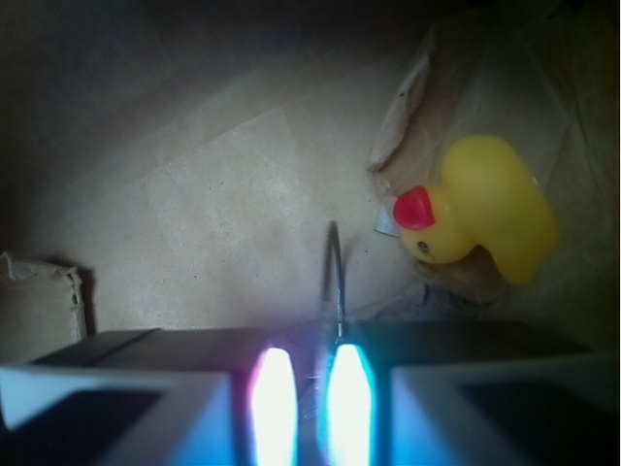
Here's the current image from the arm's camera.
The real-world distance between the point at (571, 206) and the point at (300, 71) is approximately 80 mm.
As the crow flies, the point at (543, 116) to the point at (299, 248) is 72 mm.
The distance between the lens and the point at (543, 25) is 69 mm.
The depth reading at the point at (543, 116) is 75 mm.
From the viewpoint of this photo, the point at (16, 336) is 98 mm away.
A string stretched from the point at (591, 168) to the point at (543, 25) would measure 37 mm.
